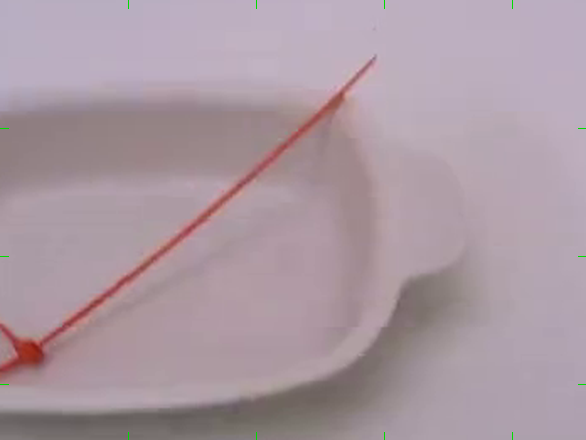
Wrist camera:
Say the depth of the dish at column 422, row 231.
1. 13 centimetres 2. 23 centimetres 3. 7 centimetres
2
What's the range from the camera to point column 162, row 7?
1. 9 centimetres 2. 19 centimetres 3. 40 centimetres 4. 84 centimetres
3
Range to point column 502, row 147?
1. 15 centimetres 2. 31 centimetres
2
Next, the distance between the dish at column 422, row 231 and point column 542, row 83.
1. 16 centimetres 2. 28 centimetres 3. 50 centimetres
1
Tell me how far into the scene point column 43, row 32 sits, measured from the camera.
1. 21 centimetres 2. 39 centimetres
2
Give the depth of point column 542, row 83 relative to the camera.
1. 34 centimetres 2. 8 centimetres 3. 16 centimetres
1
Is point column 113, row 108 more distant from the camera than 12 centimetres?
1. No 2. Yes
2
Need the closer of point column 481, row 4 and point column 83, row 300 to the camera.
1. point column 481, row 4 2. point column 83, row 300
2
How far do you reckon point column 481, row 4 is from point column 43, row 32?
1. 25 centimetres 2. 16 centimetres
1
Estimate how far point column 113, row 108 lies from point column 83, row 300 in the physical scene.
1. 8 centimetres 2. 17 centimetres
1
